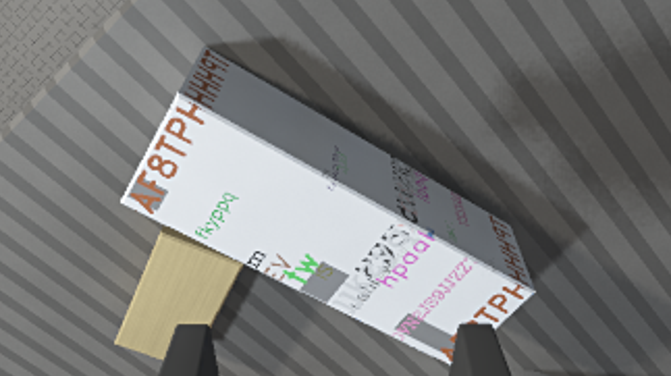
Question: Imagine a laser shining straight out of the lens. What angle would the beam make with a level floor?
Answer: around 59°

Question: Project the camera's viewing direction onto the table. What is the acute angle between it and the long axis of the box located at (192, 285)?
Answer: around 25°

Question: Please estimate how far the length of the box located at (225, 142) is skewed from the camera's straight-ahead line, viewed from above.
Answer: around 59°

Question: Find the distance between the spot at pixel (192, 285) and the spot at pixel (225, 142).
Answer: around 2.7 in

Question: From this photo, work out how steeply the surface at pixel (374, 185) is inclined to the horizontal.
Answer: around 90°

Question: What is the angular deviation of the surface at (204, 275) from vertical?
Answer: around 90°

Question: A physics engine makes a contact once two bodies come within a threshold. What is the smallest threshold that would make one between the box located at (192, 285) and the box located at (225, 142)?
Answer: around 0.6 in

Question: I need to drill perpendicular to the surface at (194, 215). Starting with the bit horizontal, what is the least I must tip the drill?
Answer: around 90°

